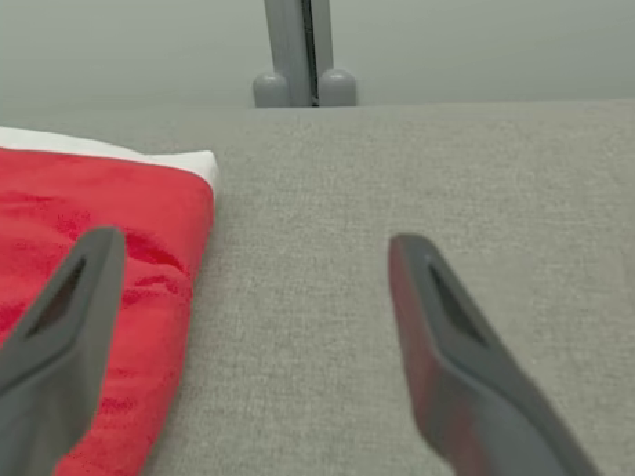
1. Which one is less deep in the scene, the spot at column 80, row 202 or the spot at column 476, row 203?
the spot at column 80, row 202
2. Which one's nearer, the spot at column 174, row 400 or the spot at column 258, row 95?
the spot at column 174, row 400
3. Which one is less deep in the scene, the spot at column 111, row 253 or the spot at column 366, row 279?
the spot at column 111, row 253
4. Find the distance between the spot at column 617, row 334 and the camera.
approximately 258mm
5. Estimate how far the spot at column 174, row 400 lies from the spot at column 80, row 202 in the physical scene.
approximately 90mm
